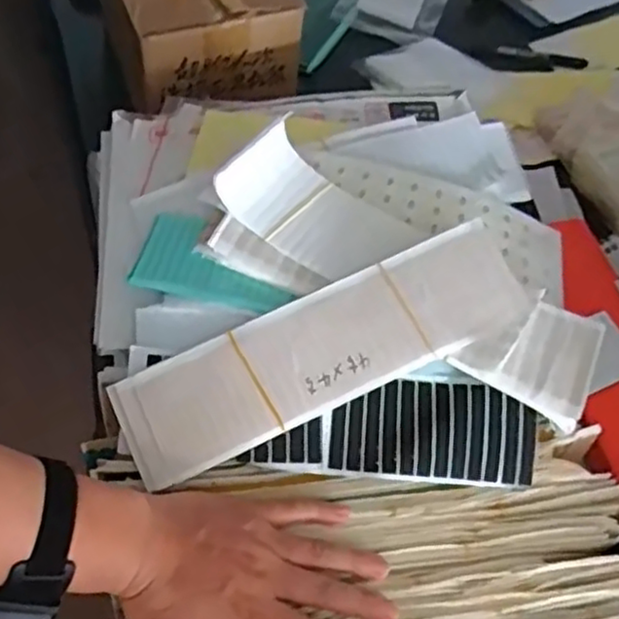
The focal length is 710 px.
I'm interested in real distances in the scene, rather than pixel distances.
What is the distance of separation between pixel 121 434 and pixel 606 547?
13.47 inches

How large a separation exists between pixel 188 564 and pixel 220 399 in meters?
0.111

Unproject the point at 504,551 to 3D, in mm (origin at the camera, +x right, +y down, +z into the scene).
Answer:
(131, 163, 486)

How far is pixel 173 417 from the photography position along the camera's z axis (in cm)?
48.4

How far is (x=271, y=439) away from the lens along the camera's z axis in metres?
0.487

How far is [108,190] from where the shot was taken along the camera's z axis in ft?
1.947

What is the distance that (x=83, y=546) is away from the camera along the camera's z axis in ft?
1.244

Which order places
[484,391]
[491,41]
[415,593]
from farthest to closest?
[491,41]
[484,391]
[415,593]

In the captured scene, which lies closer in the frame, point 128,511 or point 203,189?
point 128,511

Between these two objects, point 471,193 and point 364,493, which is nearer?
point 364,493

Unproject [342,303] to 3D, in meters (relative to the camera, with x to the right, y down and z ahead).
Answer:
(0.023, -0.004, 0.504)

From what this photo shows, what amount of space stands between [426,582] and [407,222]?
26.8cm

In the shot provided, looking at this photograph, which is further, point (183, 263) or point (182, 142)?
point (182, 142)

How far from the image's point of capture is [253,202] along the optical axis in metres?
0.528

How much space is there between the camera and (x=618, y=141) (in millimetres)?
739

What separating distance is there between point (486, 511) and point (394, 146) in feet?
0.983

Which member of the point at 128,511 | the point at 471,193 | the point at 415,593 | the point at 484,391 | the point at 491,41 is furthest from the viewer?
the point at 491,41

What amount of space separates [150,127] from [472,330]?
329 millimetres

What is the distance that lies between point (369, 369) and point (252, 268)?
0.113 meters

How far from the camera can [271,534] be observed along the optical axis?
454mm

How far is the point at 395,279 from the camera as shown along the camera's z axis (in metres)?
0.508

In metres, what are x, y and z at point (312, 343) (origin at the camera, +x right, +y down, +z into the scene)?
(0.002, 0.024, 0.494)

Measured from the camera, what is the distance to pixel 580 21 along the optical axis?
917 millimetres
